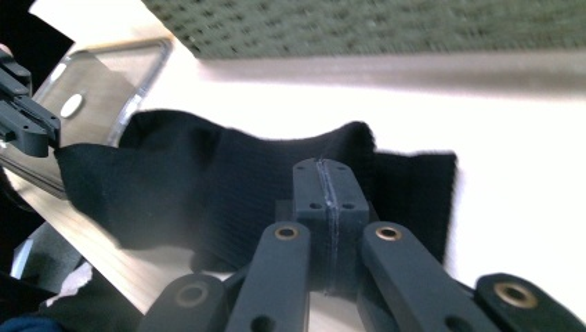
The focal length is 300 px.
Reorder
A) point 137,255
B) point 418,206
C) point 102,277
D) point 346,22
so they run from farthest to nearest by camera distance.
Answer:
point 102,277
point 137,255
point 346,22
point 418,206

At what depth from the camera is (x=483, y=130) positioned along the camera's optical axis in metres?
0.139

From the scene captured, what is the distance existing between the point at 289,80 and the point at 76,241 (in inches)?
8.80

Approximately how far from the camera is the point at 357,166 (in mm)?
129

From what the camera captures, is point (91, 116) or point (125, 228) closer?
point (125, 228)

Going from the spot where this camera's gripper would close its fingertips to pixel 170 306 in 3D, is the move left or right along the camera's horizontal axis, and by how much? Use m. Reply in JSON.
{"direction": "left", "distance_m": 0.030}

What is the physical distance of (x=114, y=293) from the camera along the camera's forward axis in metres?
0.323

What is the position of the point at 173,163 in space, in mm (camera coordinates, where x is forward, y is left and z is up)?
(197, 78, 1)

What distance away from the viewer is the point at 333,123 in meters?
0.181

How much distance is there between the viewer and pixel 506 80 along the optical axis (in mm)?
143

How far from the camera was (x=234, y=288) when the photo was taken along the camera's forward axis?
0.063 m

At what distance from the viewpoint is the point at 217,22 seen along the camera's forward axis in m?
0.227

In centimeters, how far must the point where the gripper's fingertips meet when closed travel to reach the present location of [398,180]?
4.1

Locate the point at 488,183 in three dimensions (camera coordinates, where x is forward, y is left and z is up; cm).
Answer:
(12.8, -8.5, -0.7)

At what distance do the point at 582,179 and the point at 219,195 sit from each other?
0.561ft

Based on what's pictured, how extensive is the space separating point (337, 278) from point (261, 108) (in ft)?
0.511

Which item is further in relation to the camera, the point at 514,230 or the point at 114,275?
the point at 114,275

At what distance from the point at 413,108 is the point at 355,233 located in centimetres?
10.4

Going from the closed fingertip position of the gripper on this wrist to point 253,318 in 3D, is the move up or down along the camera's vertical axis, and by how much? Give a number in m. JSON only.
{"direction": "down", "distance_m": 0.017}

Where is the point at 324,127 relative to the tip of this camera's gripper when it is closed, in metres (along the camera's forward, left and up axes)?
(0.071, -0.011, 0.031)

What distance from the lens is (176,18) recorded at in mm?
248

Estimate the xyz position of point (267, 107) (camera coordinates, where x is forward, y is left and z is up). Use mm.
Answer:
(215, 17, 42)

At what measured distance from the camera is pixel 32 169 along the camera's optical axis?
0.359 meters

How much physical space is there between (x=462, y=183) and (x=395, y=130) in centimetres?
4.4

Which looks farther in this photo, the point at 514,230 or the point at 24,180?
the point at 24,180

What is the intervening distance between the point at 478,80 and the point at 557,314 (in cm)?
13.1

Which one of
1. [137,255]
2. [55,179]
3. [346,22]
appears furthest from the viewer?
[55,179]
